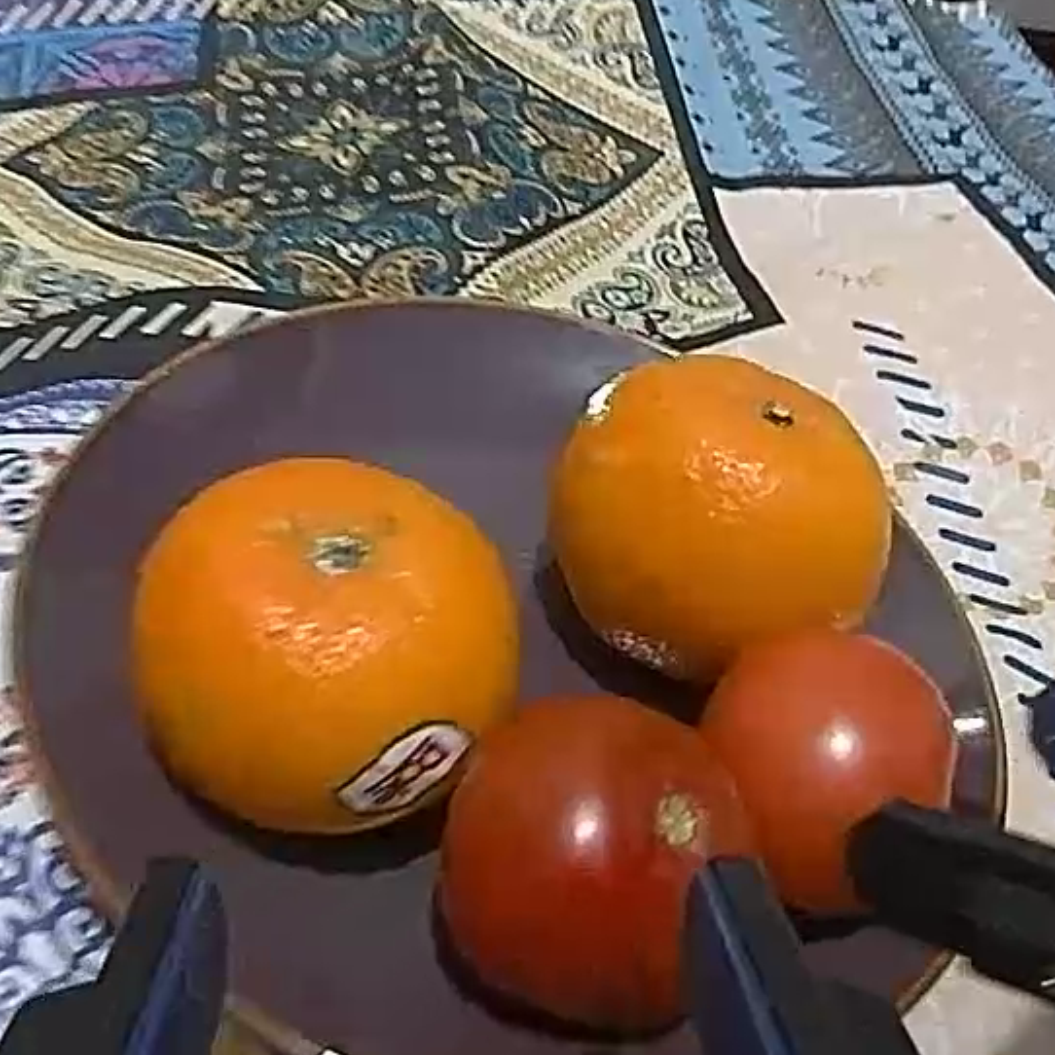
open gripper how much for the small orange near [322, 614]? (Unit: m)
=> 0.060 m
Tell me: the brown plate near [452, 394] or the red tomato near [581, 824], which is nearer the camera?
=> The red tomato
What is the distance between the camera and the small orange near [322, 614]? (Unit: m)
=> 0.176 m
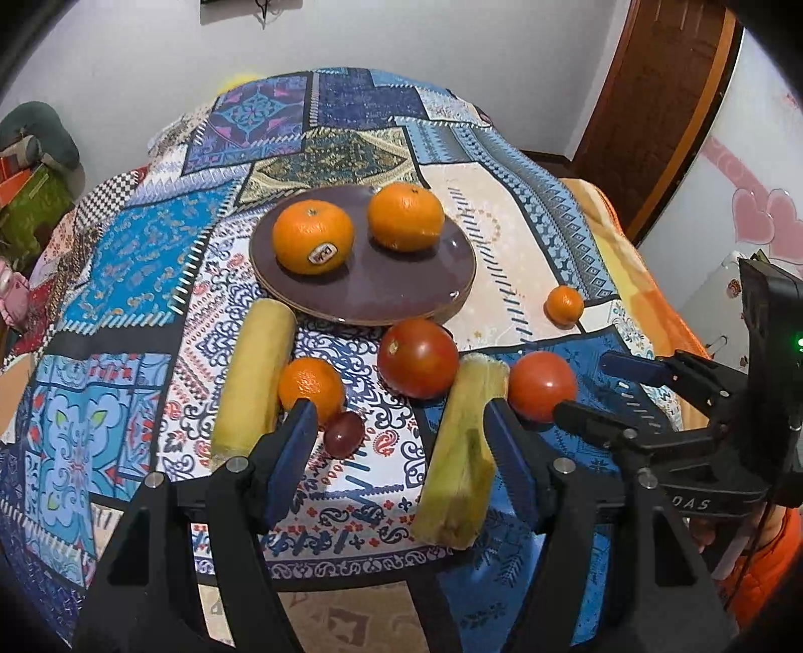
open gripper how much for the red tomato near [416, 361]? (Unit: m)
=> 0.046 m
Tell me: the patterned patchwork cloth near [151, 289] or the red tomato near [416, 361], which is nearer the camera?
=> The red tomato
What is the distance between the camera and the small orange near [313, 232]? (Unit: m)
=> 0.204 m
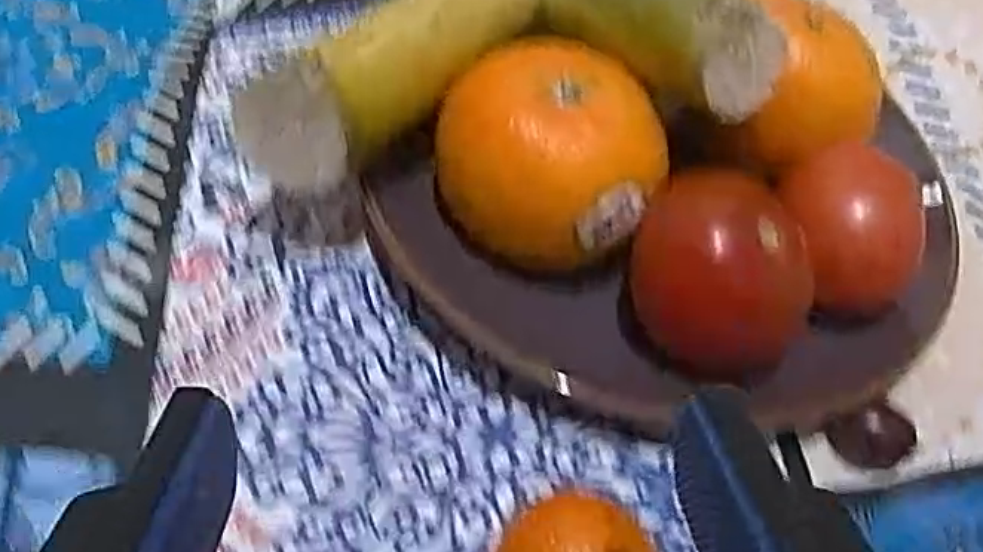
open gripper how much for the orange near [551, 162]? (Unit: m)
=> 0.060 m
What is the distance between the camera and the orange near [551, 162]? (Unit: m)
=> 0.227 m
